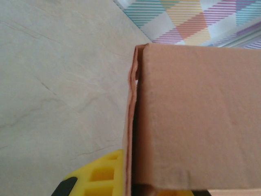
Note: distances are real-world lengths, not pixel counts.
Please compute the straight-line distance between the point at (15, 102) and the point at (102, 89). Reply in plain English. Straight-line distance, the point at (15, 102) to the point at (102, 89): 11 cm.
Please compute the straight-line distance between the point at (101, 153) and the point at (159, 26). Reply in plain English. Straight-line distance, the point at (101, 153) to the point at (159, 26): 45 cm.
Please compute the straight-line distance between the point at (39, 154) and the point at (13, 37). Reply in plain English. Straight-line distance, the point at (39, 154) to the point at (13, 37): 10 cm.
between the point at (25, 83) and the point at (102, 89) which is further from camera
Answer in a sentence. Depth comparison of the point at (25, 83) and the point at (102, 89): the farther is the point at (102, 89).
